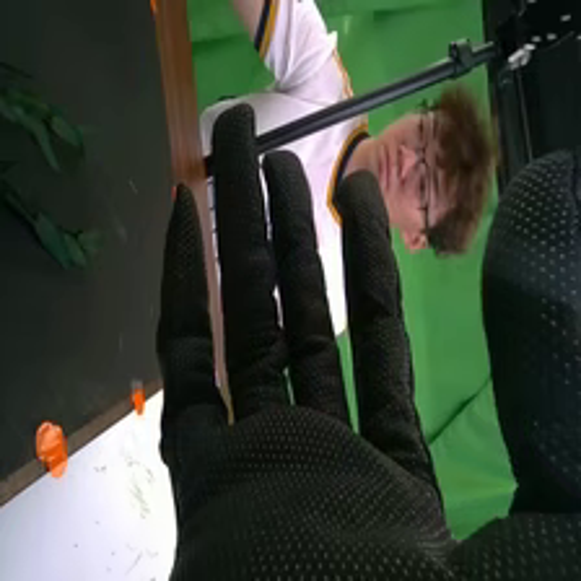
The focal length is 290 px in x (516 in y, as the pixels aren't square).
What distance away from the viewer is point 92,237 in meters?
0.210

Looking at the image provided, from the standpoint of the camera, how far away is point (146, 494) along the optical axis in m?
0.246

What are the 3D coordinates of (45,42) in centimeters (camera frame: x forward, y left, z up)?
(20.2, 17.2, 9.6)

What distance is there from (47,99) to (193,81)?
0.337 meters

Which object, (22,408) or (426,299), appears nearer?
(22,408)

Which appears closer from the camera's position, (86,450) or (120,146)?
(86,450)

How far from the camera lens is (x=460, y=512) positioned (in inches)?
49.09

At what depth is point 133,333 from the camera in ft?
0.843

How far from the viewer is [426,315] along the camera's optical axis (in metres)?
1.281

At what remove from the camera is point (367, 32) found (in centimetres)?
113.4

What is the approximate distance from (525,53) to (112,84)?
0.549 metres

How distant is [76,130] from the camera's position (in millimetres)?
217

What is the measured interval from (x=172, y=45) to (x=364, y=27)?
0.913m

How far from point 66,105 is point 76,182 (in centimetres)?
3.3

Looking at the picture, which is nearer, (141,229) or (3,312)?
(3,312)

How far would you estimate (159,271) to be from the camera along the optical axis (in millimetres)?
314

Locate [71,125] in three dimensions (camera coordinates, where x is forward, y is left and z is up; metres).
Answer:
(0.211, 0.162, 0.067)
